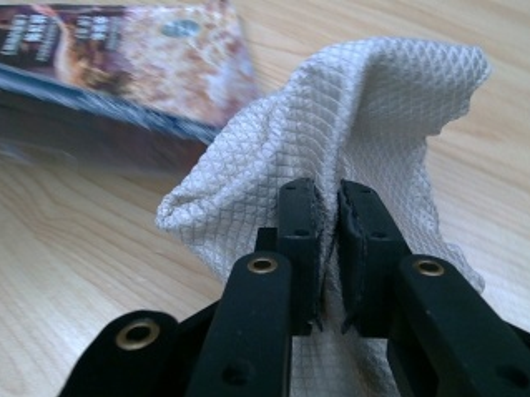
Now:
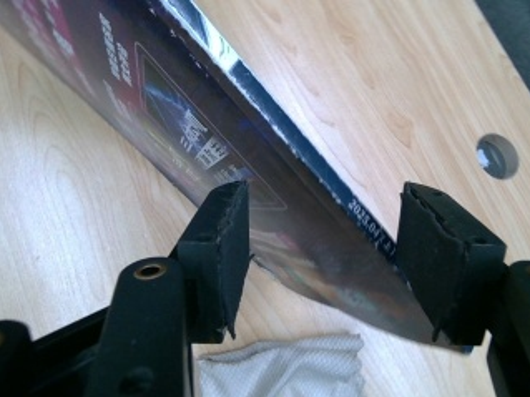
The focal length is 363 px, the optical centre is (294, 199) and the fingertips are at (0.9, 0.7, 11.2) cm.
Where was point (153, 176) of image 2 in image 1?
[36, 190]
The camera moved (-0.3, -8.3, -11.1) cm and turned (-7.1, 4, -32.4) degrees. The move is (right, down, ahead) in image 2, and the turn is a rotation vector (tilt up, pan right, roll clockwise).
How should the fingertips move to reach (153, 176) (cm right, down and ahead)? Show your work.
Same point in image 1: (36, 190)
Lens distortion: small
Without the rotation = (36, 190) rotated by (7.1, -4, 32.4) degrees = (50, -12)
Shift in y = -12 − 176 = -188 px
Pixels from centre = -12 − 199 = -211 px
Depth = (focal length × move down − pixels from centre × move ahead) / shift = (363 × (-8.3) − (-211) × (-11.1)) / (-188) = (-3012.9 − 2342.1) / (-188) = -5355 / (-188) = 28.5 cm
Right of the camera ≈ -11.2 cm
Down from the camera ≈ -1.7 cm
Offset = (right, down, depth) − fingertips = (-11.2, -1.7, 28.5) − (0.9, 0.7, 11.2) = (-12.1, -2.4, 17.3) cm
Between the fingers? no
